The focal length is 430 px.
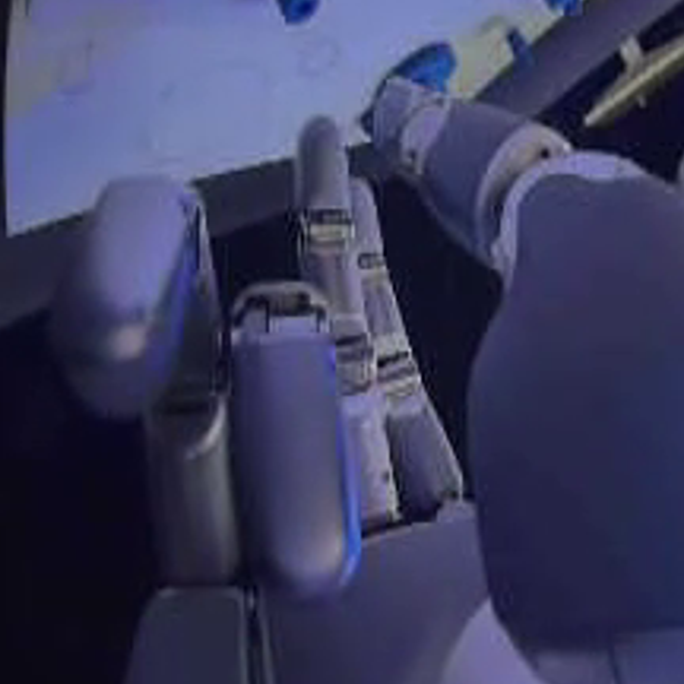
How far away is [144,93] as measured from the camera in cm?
15.1

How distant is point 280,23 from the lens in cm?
15.8

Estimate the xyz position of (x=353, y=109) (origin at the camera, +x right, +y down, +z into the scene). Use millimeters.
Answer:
(3, -125, 277)

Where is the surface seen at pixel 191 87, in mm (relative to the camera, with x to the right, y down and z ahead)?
(-67, -80, 165)

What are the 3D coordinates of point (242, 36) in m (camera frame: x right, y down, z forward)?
(-0.044, -0.093, 0.153)

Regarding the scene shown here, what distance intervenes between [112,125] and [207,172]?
0.08m

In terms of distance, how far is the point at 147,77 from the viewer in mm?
145

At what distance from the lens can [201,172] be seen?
231mm

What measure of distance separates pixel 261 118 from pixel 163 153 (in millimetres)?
56

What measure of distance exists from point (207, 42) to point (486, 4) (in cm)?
18.5

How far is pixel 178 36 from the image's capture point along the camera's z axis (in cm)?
13.5

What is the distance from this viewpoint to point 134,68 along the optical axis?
13.6cm

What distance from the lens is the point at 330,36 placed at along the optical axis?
0.610 feet

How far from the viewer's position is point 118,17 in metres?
0.11

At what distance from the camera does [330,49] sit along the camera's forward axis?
0.20 m
